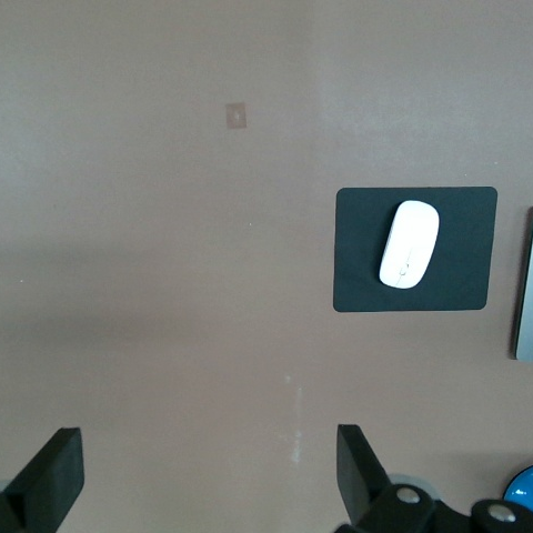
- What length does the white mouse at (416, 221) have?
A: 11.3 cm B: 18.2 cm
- A: 11.3 cm
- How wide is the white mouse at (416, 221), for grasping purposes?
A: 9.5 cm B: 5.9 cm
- B: 5.9 cm
